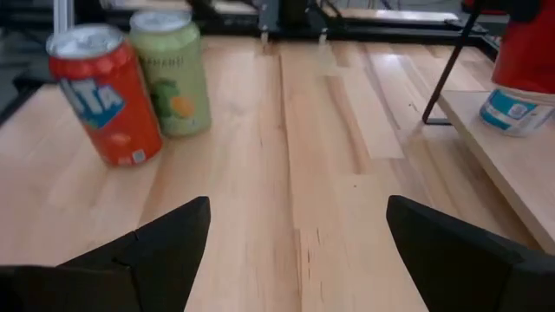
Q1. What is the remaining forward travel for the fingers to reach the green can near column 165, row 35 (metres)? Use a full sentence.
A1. The axial distance from the jaws to the green can near column 165, row 35 is 0.17 m.

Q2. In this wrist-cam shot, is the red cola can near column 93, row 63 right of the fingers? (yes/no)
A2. No

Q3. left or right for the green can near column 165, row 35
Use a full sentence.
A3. The green can near column 165, row 35 is positioned to the gripper's left.

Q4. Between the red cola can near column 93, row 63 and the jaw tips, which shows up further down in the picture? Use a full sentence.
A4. The jaw tips are further down in the picture.

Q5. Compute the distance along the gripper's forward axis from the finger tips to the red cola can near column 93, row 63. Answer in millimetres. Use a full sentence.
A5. Projected onto the approach axis, the distance from the fingertips to the red cola can near column 93, row 63 comes to 129 mm.

